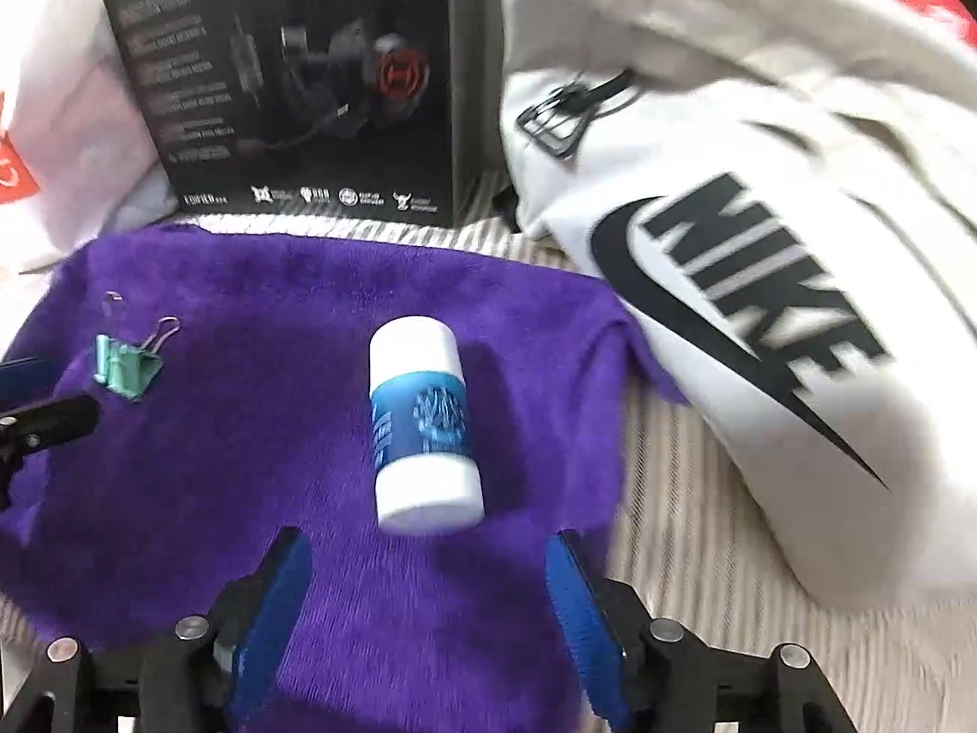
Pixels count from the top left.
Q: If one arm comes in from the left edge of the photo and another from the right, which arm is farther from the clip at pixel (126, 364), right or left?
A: right
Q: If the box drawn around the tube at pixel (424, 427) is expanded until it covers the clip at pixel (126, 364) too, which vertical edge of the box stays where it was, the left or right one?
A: right
